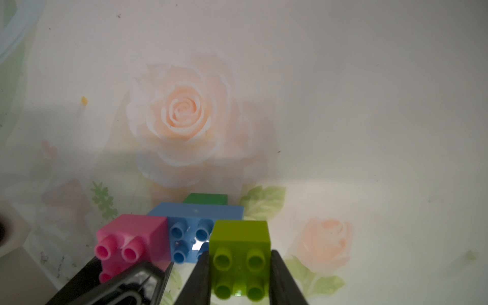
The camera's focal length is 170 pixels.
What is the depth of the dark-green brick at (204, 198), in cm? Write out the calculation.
Physical size ~ 3.5 cm
Edges: (186, 198), (227, 200)
Size in pixels = sqrt((227 - 186)**2 + (200 - 198)**2) = 41 px
Depth = focal length * physical size / size in pixels = 170 * 3.5 / 41 = 14.5 cm
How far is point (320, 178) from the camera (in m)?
0.135
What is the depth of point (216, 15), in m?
0.124
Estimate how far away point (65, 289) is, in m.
0.118
